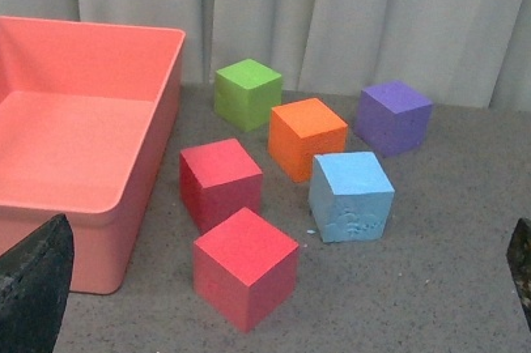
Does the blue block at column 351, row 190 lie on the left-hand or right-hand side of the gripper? Right.
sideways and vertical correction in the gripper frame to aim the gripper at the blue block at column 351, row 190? Right 91 mm, then down 200 mm.
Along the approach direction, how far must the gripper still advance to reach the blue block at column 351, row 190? 299 mm.
